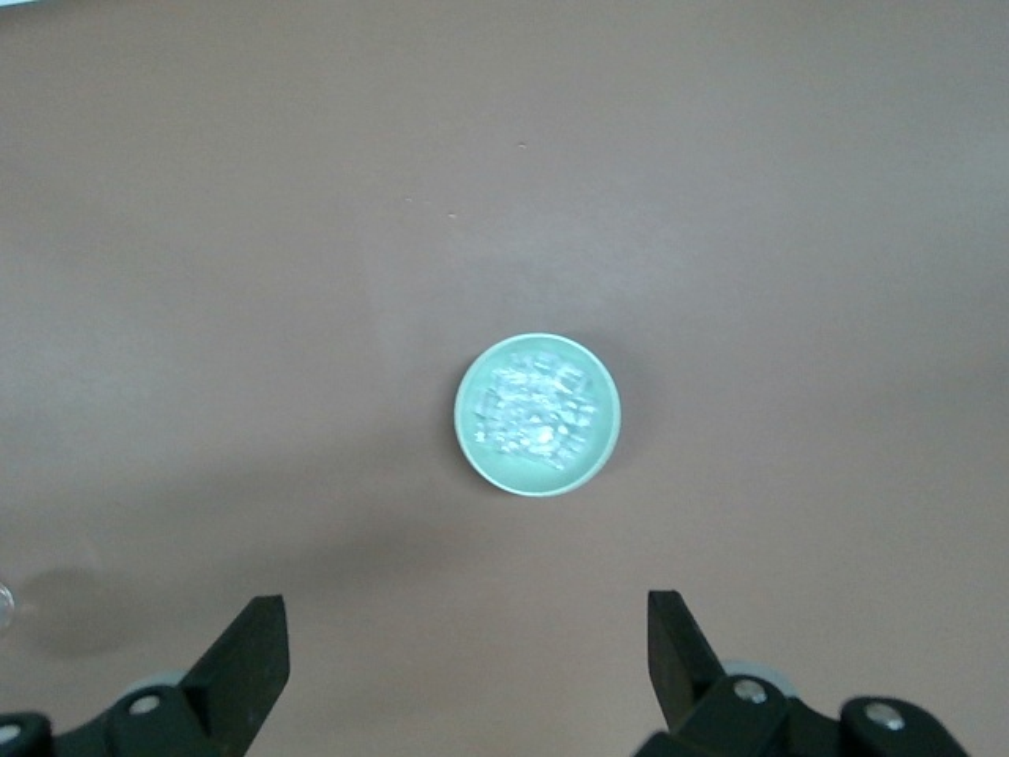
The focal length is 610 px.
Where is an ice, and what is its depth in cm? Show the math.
Position in the image: (538, 407)
Opposite edges: (485, 391), (591, 421)
Size in the image = √((591 - 485)² + (421 - 391)²) = 110 px
Actual size ≈ 9.5 cm
Depth = focal length × actual size / size in the image = 610 × 9.5 / 110 = 52.7 cm
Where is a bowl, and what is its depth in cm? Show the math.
Position in the image: (475, 448)
Opposite edges: (454, 414), (620, 414)
Size in the image = 620 - 454 = 166 px
Actual size ≈ 13.8 cm
Depth = focal length × actual size / size in the image = 610 × 13.8 / 166 = 50.7 cm
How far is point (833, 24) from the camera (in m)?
0.55
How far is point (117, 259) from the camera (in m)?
0.53
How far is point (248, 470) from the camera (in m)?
0.54
